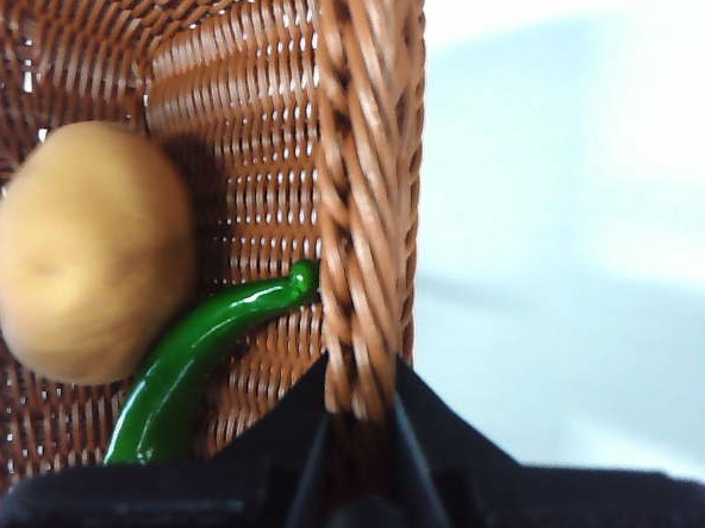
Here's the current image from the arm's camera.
The image puts the surface at (492,121) at a depth of thirty centimetres.
The surface at (390,178) has a depth from the camera of ten centimetres.
The surface at (657,2) is at a depth of twenty-seven centimetres.
